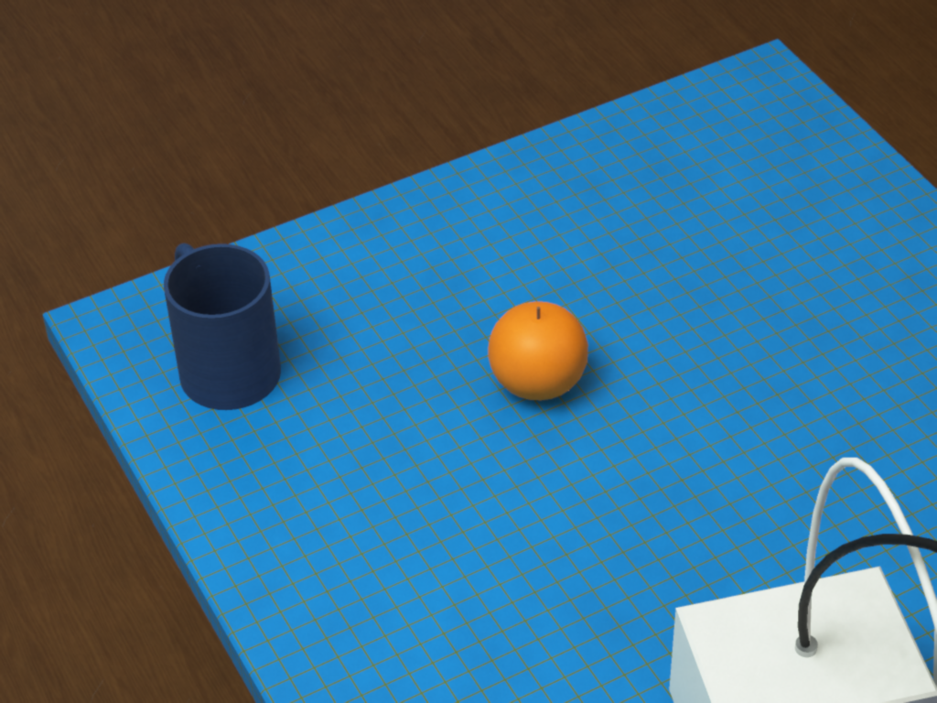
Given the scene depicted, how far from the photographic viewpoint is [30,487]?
2318mm

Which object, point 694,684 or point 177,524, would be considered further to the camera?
point 177,524

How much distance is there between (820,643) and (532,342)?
316 millimetres

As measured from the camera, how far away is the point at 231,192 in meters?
2.643

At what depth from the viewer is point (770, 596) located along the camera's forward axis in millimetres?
1254

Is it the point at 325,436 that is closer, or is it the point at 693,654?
the point at 693,654

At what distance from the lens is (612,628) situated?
4.422ft

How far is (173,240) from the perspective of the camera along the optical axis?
101.78 inches

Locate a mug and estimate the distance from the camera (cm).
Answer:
(227, 342), 143.7 cm

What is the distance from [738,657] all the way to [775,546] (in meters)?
0.178

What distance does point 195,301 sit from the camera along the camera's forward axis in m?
1.492

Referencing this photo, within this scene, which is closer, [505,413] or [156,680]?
[505,413]

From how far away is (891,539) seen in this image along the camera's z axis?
1.054 m

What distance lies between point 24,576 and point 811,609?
48.13 inches

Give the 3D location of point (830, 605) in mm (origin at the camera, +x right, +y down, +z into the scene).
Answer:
(212, 148, 1249)

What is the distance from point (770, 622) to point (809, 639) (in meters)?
0.029

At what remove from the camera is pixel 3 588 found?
87.54 inches

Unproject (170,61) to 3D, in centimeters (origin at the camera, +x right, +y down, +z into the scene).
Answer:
(-39.4, -38.3, 282.5)
